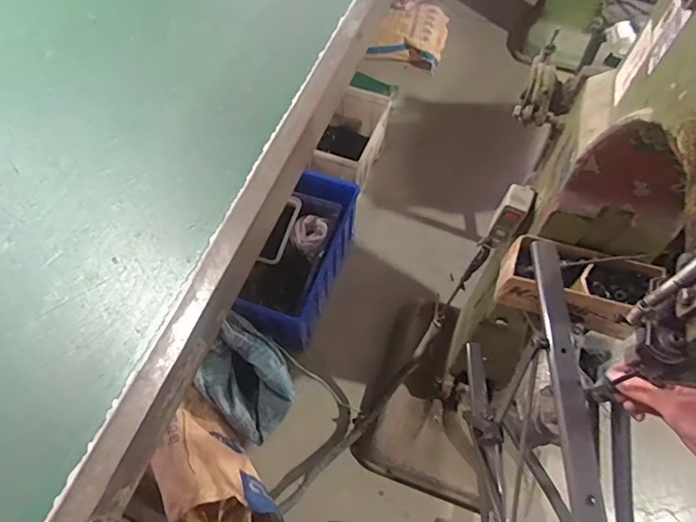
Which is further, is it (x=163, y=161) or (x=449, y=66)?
(x=449, y=66)

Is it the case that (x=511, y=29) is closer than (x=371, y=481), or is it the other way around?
(x=371, y=481)

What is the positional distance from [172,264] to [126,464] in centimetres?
30.5

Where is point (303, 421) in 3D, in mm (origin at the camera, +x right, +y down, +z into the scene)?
(-128, 460, 1387)

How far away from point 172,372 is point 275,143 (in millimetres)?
451

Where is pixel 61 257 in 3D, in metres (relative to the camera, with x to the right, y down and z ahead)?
(-0.478, -0.005, 0.784)

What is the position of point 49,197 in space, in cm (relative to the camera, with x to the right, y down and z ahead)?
(-54.0, -11.5, 85.0)

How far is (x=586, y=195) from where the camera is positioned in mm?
657

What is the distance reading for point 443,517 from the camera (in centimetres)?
129.2

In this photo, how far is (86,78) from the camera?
1.02m

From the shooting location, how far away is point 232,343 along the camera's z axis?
1.35 meters

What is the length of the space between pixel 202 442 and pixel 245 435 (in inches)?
8.18

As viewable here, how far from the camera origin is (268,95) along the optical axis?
0.97 m

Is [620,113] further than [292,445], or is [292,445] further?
[292,445]

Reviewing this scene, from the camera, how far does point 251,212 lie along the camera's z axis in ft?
2.73

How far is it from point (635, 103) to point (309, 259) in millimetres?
1052

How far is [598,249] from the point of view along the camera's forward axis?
28.66 inches

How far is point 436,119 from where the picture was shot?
1.89 metres

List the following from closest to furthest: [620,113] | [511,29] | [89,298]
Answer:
[620,113]
[89,298]
[511,29]

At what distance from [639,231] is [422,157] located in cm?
126.0

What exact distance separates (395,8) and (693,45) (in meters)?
1.95

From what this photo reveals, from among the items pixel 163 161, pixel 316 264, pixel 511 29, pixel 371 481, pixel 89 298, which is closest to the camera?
pixel 89 298

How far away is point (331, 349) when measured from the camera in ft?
5.20
